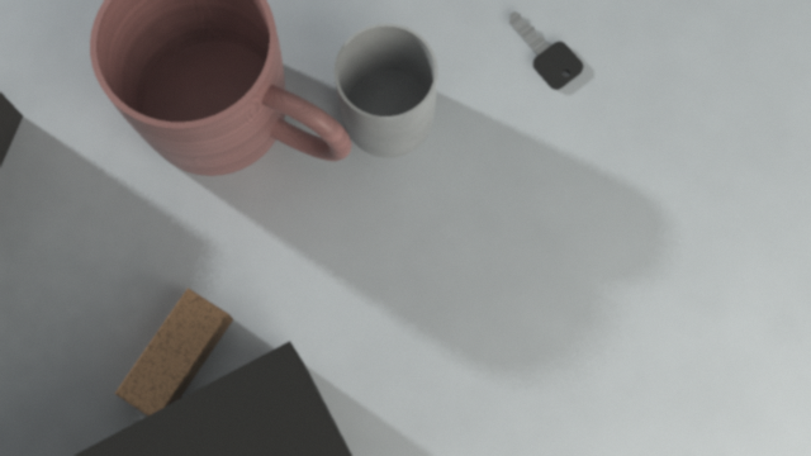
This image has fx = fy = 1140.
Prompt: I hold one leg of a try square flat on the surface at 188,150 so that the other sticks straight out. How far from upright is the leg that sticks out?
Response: About 87°.

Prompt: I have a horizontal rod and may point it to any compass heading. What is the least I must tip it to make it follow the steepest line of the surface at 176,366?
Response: About 0°.

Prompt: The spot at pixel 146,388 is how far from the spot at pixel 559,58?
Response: About 9.9 inches.

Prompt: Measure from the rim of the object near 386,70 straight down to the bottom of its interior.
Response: About 1.8 inches.

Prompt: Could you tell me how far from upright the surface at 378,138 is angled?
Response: About 1°.

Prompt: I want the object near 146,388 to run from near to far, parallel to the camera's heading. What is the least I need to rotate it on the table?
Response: About 33°.

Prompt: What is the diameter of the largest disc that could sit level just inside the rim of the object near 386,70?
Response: About 1.7 inches.

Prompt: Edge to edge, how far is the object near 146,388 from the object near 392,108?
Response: About 4.0 inches.

